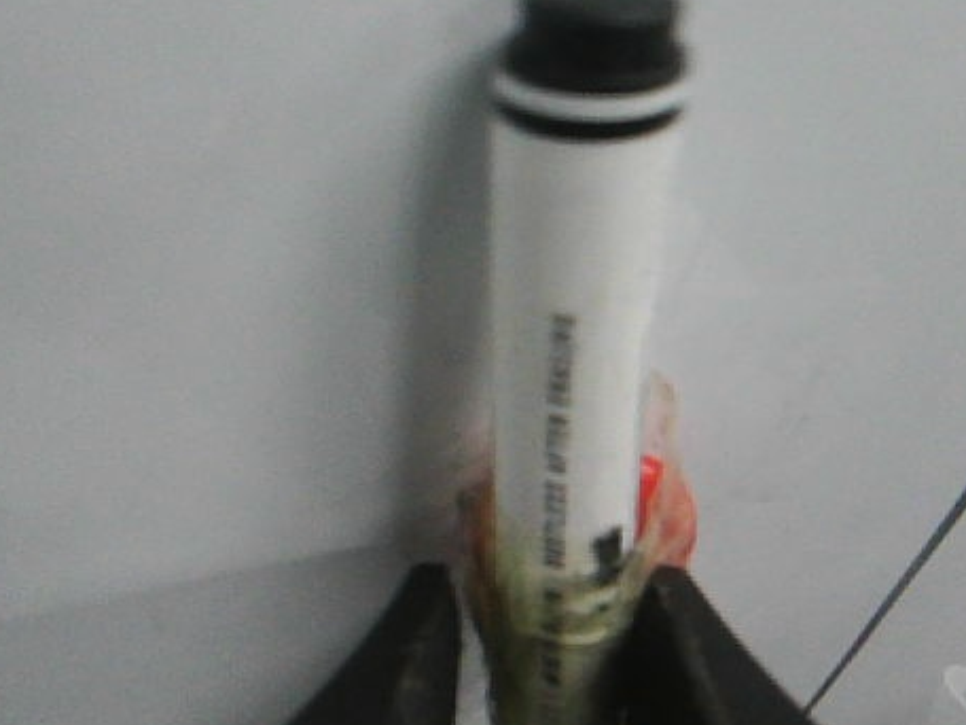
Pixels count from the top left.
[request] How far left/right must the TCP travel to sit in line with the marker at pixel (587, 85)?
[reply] Right: 0.3cm.
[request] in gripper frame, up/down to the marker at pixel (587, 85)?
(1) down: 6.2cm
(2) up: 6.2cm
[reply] (2)
